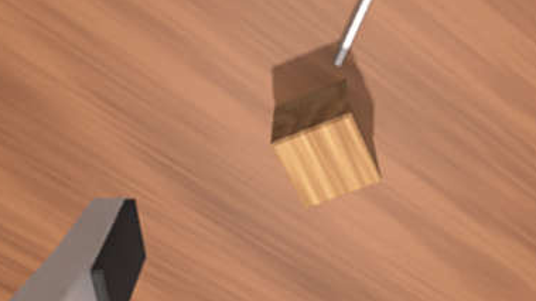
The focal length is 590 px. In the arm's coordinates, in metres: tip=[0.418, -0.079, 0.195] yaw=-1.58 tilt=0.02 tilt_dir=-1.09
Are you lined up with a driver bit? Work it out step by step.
Driver bit: at (354, 24)
Where the gripper would land: (346, 44)
Offset right in the image ≈ 0.003 m
Offset up in the image ≈ 0.008 m
Image right, in the arm's axes = (cos(yaw), sin(yaw)) = (cos(-1.58), sin(-1.58)) = (-0.009, -1.000)
Image up, in the arm's axes = (-sin(yaw), cos(yaw)) = (1.000, -0.009)
Move = offset right * image right + offset up * image up = 0.003 * (-0.009, -1.000) + 0.008 * (1.000, -0.009) = (0.008, -0.003) m
Goal = tip + move = (0.418, -0.079) + (0.008, -0.003) = (0.426, -0.082) m
Distance to move = sqrt(0.008^2 + (-0.003)^2) = 0.009 m
Lined up (within 0.02 m)? 0.009 < 0.02, so yes
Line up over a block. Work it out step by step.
Block: at (324, 144)
Where the gripper would land: (346, 44)
Offset right in the image ≈ -0.010 m
Offset up in the image ≈ -0.027 m
Image right, in the arm's axes = (cos(yaw), sin(yaw)) = (cos(-1.58), sin(-1.58)) = (-0.009, -1.000)
Image up, in the arm's axes = (-sin(yaw), cos(yaw)) = (1.000, -0.009)
Move = offset right * image right + offset up * image up = -0.010 * (-0.009, -1.000) + (-0.027) * (1.000, -0.009) = (-0.027, 0.010) m
Goal = tip + move = (0.418, -0.079) + (-0.027, 0.010) = (0.391, -0.069) m
Distance to move = sqrt((-0.027)^2 + 0.010^2) = 0.029 m
Already lined up (within 0.02 m)? 0.029 >= 0.02, so no
